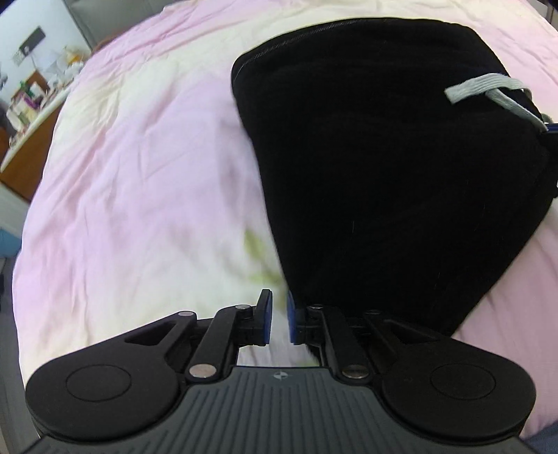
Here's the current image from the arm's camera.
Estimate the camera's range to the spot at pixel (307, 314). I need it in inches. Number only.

4.2

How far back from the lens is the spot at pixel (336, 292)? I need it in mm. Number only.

138

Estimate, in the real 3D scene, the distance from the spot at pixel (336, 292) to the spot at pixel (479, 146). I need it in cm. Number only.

15.5

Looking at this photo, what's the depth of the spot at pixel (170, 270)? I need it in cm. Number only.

20.1

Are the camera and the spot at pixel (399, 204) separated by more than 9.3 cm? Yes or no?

Yes.

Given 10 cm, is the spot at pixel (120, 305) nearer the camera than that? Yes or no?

No.

